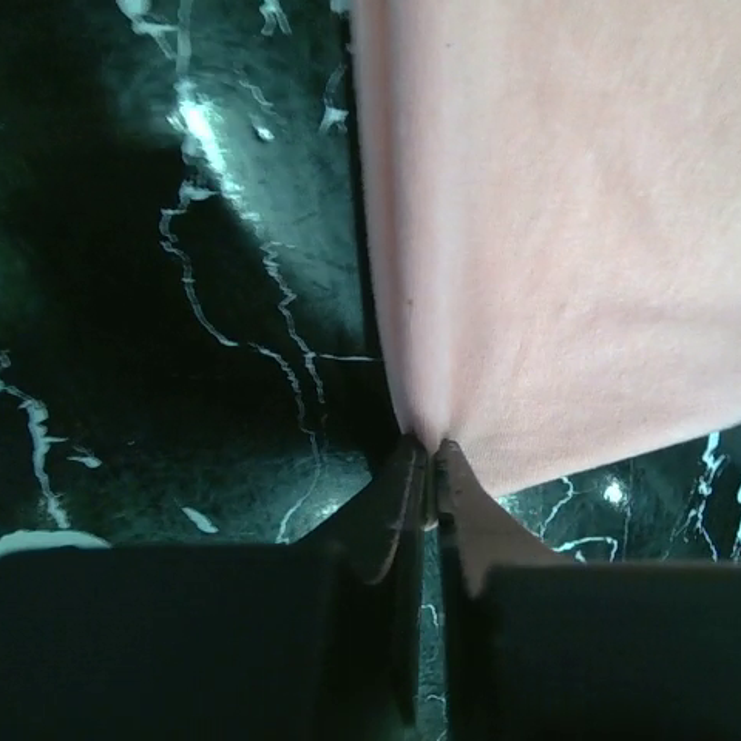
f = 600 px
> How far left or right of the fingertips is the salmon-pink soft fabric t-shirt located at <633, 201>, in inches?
Right: 1.9 in.
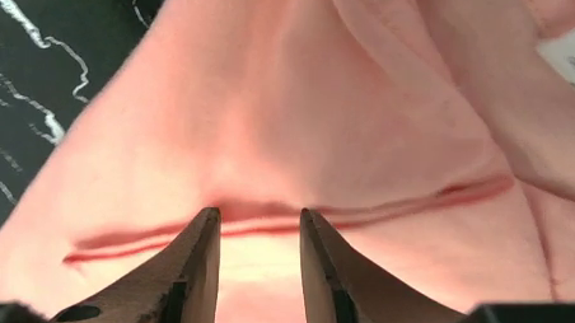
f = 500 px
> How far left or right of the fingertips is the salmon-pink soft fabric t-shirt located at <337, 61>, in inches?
Right: 0.8 in.
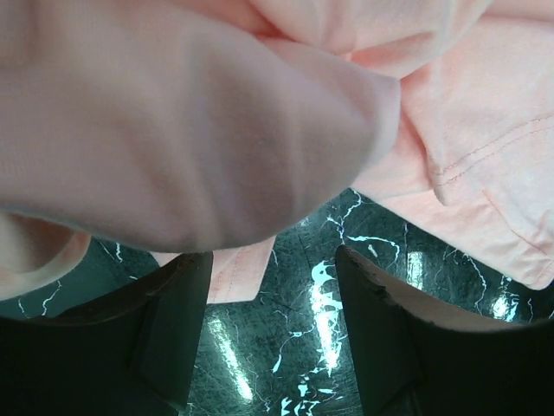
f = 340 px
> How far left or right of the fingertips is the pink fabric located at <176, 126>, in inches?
Left: 1.0 in.
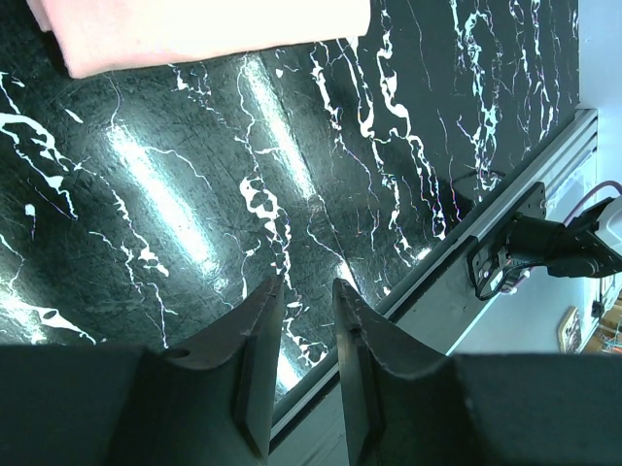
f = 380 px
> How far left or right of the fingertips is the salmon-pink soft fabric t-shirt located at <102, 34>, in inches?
Left: 4.3 in.
